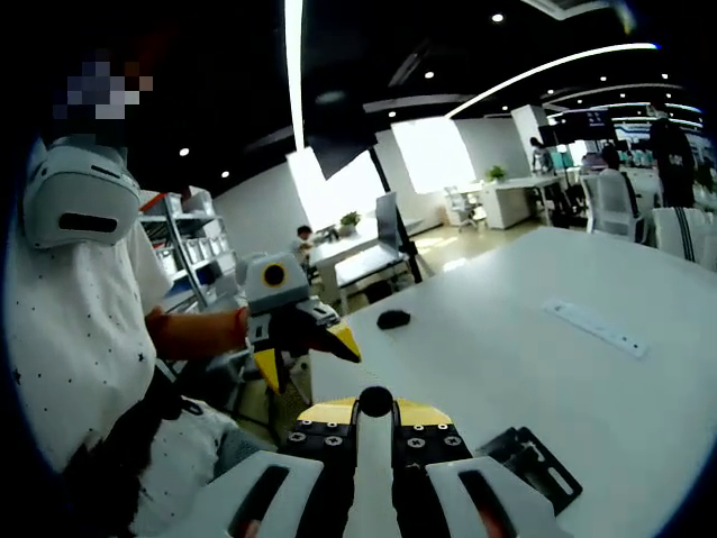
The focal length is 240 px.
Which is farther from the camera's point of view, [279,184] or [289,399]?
[279,184]

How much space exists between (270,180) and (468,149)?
13.537 ft

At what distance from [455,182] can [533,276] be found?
4683 millimetres

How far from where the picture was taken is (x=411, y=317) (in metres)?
0.66

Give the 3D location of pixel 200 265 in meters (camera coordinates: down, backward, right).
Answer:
(-0.059, -1.830, -1.433)

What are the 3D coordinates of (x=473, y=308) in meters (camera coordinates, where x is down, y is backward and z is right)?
(0.101, -0.578, 0.306)

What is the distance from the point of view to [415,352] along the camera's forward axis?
1.672ft

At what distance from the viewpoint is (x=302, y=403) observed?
1.45 m

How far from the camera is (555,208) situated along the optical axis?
9.610 feet

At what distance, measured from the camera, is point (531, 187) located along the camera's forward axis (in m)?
2.57

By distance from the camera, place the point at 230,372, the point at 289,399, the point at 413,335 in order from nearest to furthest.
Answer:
the point at 413,335
the point at 289,399
the point at 230,372

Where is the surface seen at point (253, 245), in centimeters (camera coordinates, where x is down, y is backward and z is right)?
(-44.9, -402.2, -189.8)

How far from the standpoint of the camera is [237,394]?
1628 mm

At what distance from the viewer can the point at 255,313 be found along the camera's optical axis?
243mm

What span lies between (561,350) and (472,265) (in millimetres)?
547

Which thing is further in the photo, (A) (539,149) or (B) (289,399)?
(A) (539,149)

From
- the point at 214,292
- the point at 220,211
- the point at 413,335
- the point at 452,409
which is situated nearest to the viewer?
the point at 452,409

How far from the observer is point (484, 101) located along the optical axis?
3.78m

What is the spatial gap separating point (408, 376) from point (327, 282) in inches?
93.24

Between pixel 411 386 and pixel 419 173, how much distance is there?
15.568 ft

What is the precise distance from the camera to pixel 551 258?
63.0 centimetres

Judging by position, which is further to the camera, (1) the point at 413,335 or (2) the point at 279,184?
(2) the point at 279,184

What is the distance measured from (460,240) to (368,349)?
3586 mm
